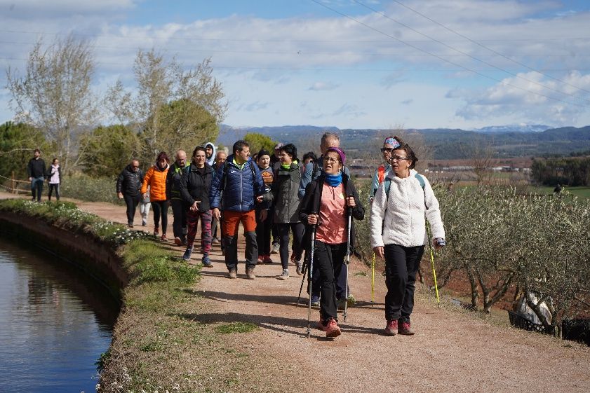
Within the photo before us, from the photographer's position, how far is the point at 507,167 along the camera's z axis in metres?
79.3

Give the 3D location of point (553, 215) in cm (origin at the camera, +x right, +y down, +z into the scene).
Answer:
(452, 33, 1459)

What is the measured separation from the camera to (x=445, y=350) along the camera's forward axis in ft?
28.6

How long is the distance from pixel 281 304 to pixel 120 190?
37.4 ft

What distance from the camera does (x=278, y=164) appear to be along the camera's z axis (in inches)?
575

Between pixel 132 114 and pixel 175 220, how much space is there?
25830 millimetres

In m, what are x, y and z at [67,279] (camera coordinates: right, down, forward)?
(-5.68, 2.07, 20.84)

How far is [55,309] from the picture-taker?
1714cm

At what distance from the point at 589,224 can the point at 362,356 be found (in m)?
6.95

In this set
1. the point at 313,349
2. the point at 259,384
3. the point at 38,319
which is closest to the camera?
the point at 259,384

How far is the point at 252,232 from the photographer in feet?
42.1

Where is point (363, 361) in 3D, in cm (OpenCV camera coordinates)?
(67, 162, 815)

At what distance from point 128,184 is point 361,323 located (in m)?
12.6

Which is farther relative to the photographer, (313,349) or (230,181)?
(230,181)

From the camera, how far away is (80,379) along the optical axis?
38.1 feet

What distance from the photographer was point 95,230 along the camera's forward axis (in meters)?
21.0

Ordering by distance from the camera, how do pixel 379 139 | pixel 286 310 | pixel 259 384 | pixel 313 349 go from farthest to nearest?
1. pixel 379 139
2. pixel 286 310
3. pixel 313 349
4. pixel 259 384

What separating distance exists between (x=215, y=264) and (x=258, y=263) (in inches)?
30.6

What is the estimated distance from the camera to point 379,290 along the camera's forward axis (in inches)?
509

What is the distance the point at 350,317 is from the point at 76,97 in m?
37.0

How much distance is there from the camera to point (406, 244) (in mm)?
9047

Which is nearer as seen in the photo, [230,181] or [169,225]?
[230,181]

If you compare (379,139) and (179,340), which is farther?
(379,139)
